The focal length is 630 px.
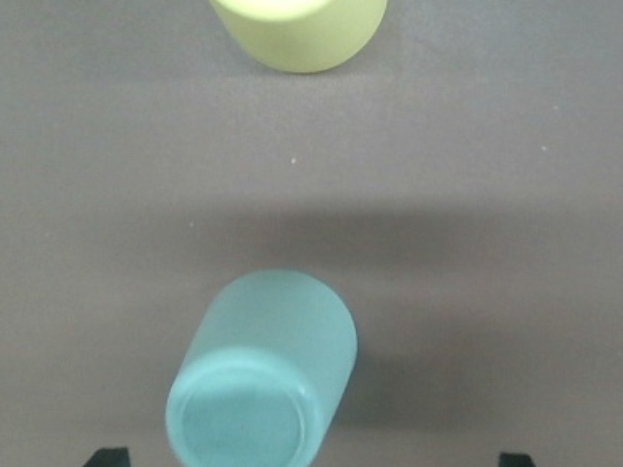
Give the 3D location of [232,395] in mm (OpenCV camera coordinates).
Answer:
(-26, 55, 213)

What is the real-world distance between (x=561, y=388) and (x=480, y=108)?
139mm

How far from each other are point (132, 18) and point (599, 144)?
0.214m

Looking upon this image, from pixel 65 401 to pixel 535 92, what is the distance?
267mm

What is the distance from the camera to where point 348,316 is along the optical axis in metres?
0.290

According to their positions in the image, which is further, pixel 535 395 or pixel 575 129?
pixel 535 395

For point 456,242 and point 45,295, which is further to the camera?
point 45,295

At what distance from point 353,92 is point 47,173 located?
14.5 cm

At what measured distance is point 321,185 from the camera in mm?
285

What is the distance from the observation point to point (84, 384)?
31.2cm

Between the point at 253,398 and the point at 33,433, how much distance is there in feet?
0.542

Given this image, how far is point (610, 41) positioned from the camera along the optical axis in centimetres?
26.1

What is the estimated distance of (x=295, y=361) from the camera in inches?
8.58

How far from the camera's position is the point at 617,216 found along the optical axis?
10.75 inches

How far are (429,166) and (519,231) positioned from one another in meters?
0.051

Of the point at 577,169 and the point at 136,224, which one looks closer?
the point at 577,169

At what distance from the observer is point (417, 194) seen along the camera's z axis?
28.1 cm

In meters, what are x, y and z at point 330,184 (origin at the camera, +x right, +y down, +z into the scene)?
(0.009, -0.022, 0.284)

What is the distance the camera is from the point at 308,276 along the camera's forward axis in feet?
0.958

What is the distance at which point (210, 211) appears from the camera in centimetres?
29.2

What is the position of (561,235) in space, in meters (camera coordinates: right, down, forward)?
(0.114, 0.001, 0.277)
